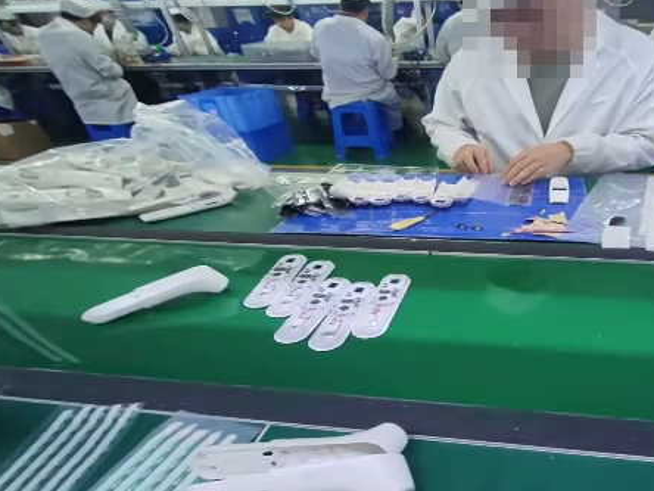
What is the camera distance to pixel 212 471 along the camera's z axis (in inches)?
13.40

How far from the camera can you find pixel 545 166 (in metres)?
0.799

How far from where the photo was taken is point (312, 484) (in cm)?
28.7

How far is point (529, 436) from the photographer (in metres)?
0.288

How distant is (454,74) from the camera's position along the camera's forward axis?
98.7 centimetres

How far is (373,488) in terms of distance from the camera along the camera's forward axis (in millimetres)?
274

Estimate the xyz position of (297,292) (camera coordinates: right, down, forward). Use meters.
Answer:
(-0.031, 0.073, 0.568)

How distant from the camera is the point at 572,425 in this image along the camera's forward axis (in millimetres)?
284

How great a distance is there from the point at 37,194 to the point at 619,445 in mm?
915

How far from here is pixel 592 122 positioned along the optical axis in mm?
830

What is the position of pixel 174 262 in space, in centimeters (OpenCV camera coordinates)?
(-26.9, 4.9, 100.7)

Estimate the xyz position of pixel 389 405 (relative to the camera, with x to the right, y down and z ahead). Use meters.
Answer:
(0.046, 0.173, 0.361)

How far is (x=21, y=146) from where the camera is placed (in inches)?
176.75
